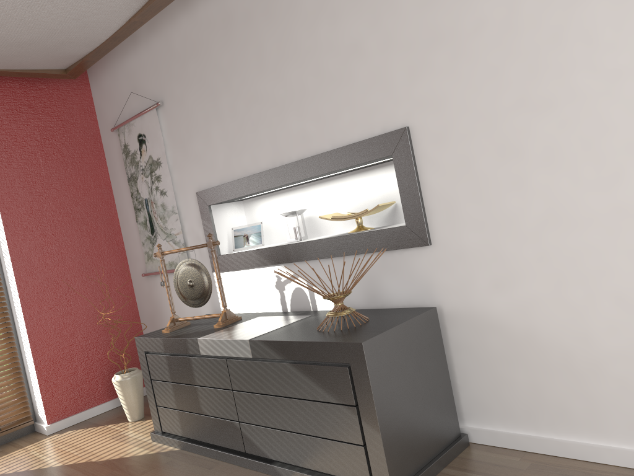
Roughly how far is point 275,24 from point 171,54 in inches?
37.5

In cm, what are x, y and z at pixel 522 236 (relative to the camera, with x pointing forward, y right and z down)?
(206, 77, -1)

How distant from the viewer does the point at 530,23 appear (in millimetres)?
1915

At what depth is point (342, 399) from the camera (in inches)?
81.0

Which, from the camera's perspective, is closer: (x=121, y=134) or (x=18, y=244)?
(x=18, y=244)

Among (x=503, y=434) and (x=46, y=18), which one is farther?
(x=46, y=18)

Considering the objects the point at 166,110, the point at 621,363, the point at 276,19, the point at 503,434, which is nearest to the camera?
the point at 621,363

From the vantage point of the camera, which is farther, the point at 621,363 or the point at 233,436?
the point at 233,436

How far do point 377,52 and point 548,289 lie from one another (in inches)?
47.2

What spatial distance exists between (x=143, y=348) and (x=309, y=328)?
1.18 m

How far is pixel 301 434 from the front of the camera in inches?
88.9

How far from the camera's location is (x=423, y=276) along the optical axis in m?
2.39

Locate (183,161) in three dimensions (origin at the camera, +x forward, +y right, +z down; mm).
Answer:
(3489, -848, -486)

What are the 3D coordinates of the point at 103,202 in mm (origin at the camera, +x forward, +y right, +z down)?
(4132, -1605, -263)

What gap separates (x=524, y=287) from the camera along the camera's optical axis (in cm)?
209

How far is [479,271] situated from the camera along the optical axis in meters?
2.20

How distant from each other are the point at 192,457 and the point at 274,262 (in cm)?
108

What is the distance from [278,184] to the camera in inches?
114

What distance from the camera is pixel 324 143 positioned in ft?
8.71

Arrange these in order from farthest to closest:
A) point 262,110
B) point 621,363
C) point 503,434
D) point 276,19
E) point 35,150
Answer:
1. point 35,150
2. point 262,110
3. point 276,19
4. point 503,434
5. point 621,363

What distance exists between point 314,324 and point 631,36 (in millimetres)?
1596

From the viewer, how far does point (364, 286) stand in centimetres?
263

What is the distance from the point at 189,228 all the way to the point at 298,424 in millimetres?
1724
